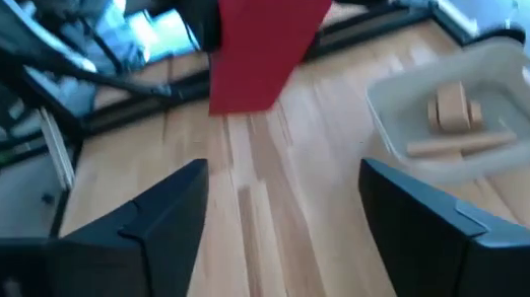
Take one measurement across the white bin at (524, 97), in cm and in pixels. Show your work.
Actual size ≈ 15.4 cm
Opposite edges: (454, 54), (497, 171)
Size in pixels = √((497 - 454)² + (171 - 54)²) = 125 px
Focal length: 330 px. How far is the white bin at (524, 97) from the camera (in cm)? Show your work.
Distance = focal length · actual size / size in pixels = 330 · 15.4 / 125 = 40.7 cm
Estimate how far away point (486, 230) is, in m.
0.060
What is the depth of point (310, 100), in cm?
56.0
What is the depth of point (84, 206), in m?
0.566
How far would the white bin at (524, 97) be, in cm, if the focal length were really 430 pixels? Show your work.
Distance = focal length · actual size / size in pixels = 430 · 15.4 / 125 = 53.0 cm
